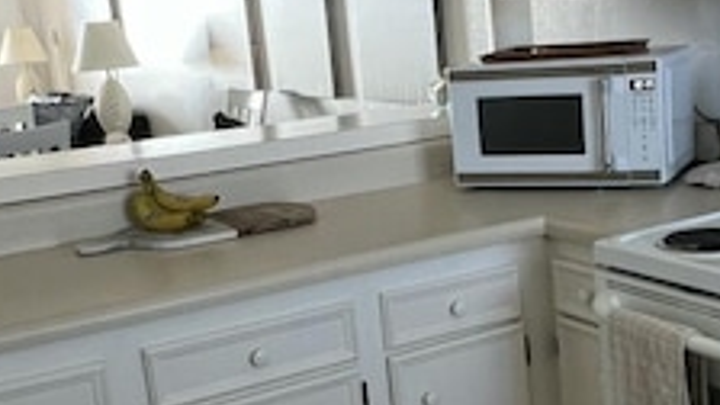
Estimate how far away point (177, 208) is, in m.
2.35
